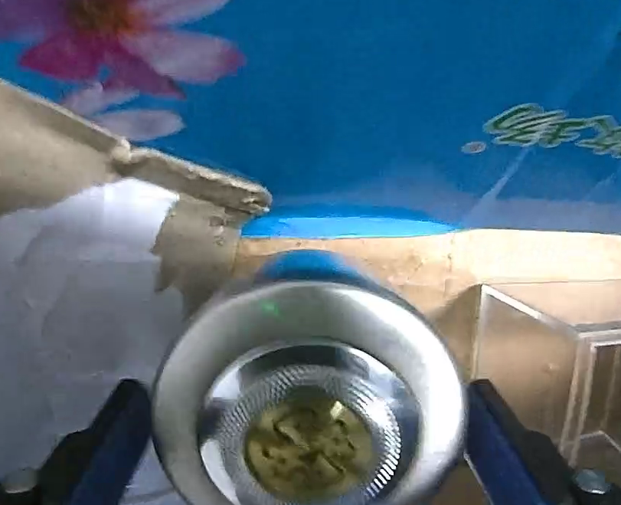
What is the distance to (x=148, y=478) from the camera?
5.29 inches

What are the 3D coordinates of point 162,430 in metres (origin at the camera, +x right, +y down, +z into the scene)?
(-0.032, 0.038, 0.093)

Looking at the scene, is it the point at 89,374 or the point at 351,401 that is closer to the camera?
the point at 351,401

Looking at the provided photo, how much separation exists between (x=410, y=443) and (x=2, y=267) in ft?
0.305

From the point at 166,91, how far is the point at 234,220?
59 mm

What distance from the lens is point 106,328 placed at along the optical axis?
0.113 m

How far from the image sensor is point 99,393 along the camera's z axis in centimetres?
11.5

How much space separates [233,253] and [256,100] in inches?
2.59

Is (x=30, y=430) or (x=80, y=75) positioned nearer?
(x=80, y=75)

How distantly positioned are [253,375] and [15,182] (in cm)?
6.3

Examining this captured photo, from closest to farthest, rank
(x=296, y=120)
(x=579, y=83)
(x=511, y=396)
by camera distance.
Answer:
(x=579, y=83) → (x=296, y=120) → (x=511, y=396)

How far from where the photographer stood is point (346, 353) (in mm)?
86

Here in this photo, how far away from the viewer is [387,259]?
0.465 ft

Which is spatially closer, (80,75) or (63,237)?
(80,75)

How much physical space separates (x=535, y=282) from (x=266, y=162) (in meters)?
0.096

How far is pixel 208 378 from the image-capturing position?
89mm

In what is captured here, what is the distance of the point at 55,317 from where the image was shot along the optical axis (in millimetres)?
101

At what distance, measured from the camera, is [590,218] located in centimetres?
12.6

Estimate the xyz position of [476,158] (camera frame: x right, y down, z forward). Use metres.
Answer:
(0.037, -0.021, 0.099)

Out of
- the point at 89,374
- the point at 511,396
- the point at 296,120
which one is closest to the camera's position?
the point at 296,120

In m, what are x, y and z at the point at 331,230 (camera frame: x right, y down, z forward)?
(0.006, -0.007, 0.139)

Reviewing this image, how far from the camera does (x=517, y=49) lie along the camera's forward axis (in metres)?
0.064
